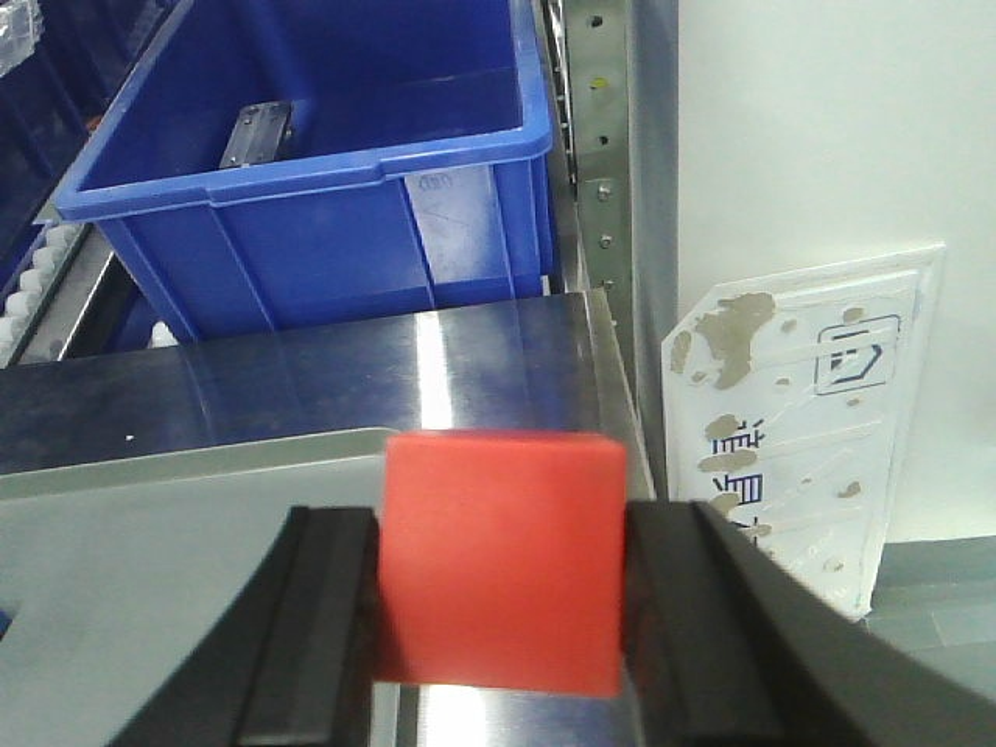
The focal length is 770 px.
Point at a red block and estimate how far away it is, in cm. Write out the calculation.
Position in the image: (500, 571)
Edge pixels: (380, 559), (621, 565)
Span in the image = sqrt((621 - 380)**2 + (565 - 559)**2) = 241 px
True span ~ 3.4 cm
Distance = focal length * true span / span in the image = 770 * 3.4 / 241 = 10.9 cm
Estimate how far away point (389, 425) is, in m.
0.50
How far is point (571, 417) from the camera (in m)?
0.48
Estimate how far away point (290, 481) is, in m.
0.47
